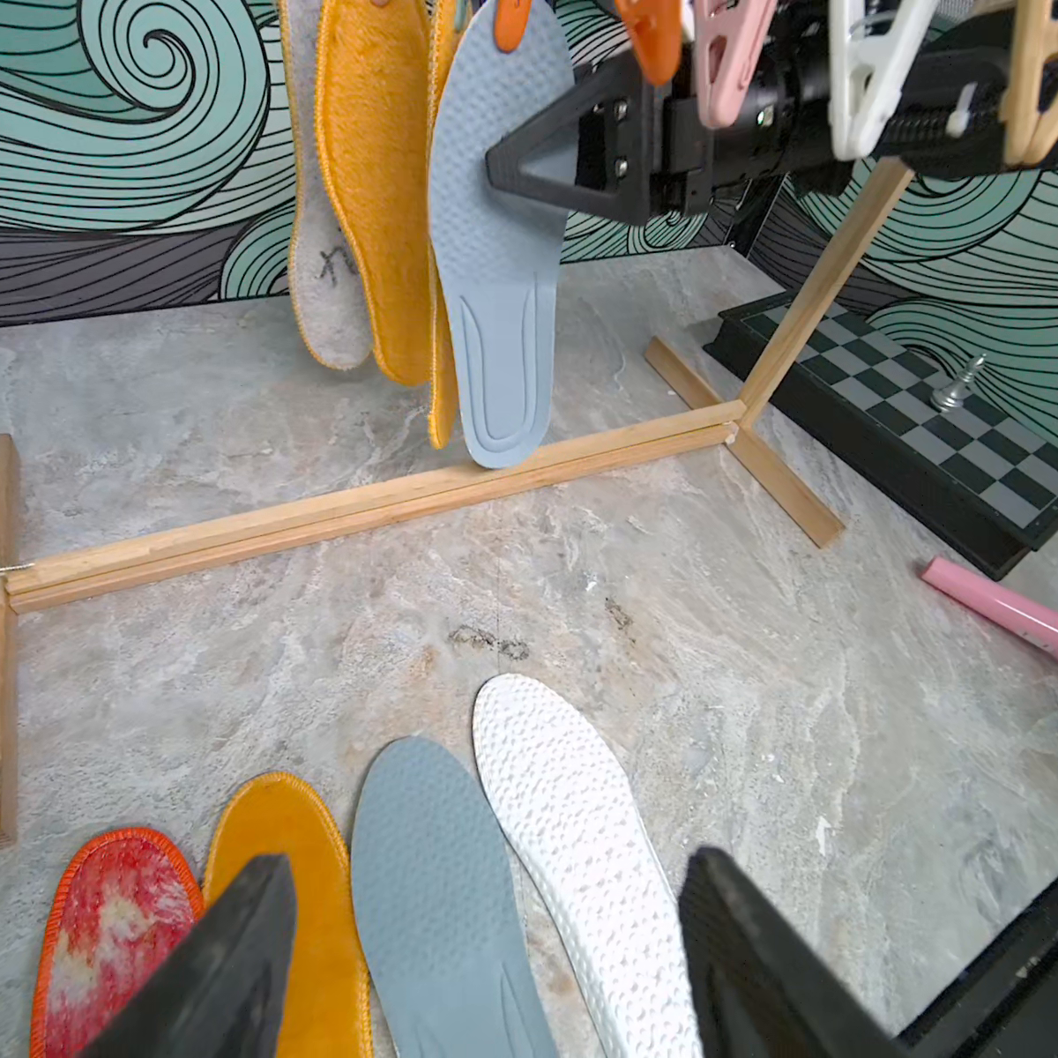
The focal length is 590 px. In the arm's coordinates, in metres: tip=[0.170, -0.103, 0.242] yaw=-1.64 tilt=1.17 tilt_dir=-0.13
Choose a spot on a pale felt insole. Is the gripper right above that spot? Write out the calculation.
Pale felt insole: at (330, 274)
Where the gripper would land: (413, 1004)
Gap right in the image ≈ -0.089 m
Gap up in the image ≈ 0.351 m
Image right, in the arm's axes = (cos(yaw), sin(yaw)) = (cos(-1.64), sin(-1.64)) = (-0.069, -0.998)
Image up, in the arm's axes = (-sin(yaw), cos(yaw)) = (0.998, -0.069)
Move = gap right * image right + gap up * image up = -0.089 * (-0.069, -0.998) + 0.351 * (0.998, -0.069) = (0.356, 0.065) m
Goal = tip + move = (0.170, -0.103) + (0.356, 0.065) = (0.526, -0.038) m
Distance to move = sqrt(0.356^2 + 0.065^2) = 0.362 m
Lined up (within 0.02 m)? 0.362 >= 0.02, so no
